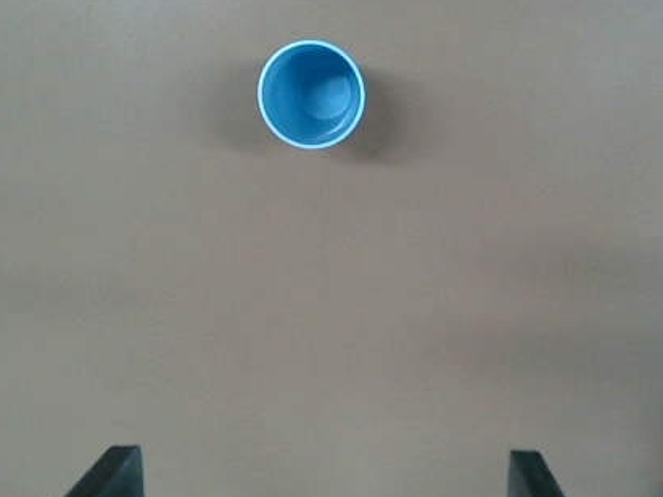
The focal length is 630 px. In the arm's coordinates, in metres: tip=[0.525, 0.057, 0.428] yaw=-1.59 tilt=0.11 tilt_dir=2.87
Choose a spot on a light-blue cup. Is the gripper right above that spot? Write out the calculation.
Light-blue cup: at (309, 84)
Spot straight below the gripper: (368, 201)
Error right in the image ≈ -0.051 m
Error up in the image ≈ 0.107 m
Image right, in the arm's axes = (cos(yaw), sin(yaw)) = (cos(-1.59), sin(-1.59)) = (-0.019, -1.000)
Image up, in the arm's axes = (-sin(yaw), cos(yaw)) = (1.000, -0.019)
Move = error right × image right + error up × image up = -0.051 × (-0.019, -1.000) + 0.107 × (1.000, -0.019) = (0.108, 0.049) m
Goal = tip + move = (0.525, 0.057) + (0.108, 0.049) = (0.633, 0.106) m
Length of the move = √(0.108² + 0.049²) = 0.119 m
Lined up (within 0.02 m)? 0.119 ≥ 0.02, so no
